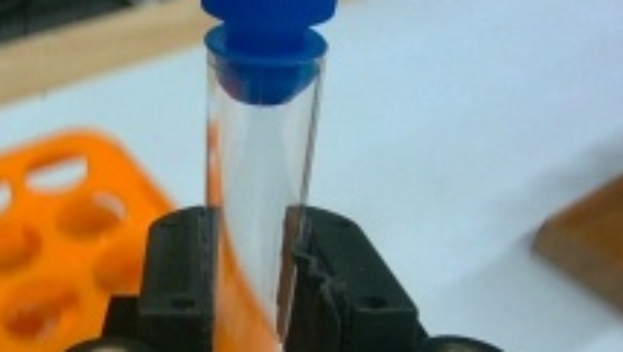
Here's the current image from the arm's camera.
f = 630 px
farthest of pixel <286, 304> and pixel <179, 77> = pixel <179, 77>
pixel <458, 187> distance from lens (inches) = 10.2
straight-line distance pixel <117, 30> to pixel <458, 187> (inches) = 9.0
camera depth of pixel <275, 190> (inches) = 2.8
